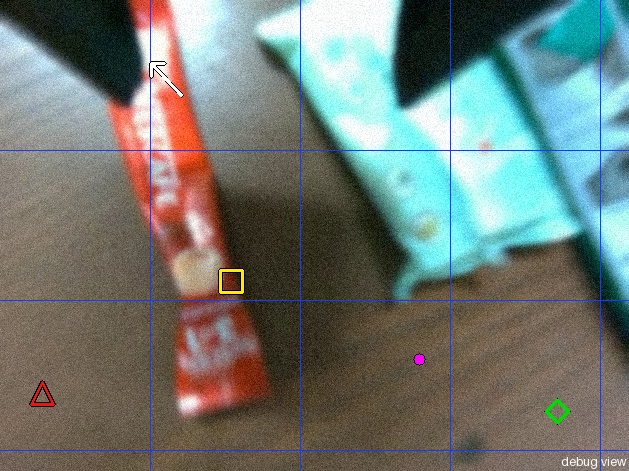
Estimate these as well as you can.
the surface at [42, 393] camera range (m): 0.151
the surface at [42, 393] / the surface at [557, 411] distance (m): 0.225
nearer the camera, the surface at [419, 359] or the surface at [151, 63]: surface at [151, 63]
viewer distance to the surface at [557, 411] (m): 0.210
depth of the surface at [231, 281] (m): 0.153
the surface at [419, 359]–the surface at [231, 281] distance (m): 0.093
